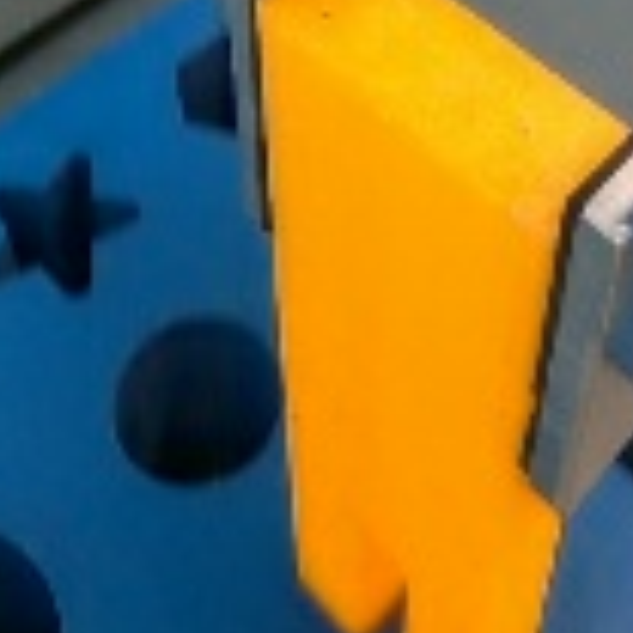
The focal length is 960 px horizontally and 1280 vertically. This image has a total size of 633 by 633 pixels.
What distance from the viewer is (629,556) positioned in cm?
21.2

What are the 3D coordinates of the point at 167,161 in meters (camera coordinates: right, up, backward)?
(-0.043, 0.033, -0.287)

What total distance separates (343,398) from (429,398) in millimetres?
22

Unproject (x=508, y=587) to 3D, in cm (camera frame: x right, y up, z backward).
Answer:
(3.1, -3.3, -14.9)

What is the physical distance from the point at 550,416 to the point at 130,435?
0.15 m

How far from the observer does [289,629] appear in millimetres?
202

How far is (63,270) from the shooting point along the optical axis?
0.29 m

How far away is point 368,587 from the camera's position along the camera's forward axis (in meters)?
0.19

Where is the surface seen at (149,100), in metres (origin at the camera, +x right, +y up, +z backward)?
(-0.050, 0.048, -0.301)

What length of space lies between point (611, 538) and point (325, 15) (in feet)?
0.41

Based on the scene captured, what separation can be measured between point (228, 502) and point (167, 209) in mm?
79

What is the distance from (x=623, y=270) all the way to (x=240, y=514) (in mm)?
132

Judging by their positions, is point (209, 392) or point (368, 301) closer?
point (368, 301)

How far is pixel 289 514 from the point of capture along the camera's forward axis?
0.22 metres

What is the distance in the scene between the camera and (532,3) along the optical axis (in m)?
0.42

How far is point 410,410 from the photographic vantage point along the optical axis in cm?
14.4

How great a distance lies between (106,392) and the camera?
0.24 m

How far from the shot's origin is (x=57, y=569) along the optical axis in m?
0.21
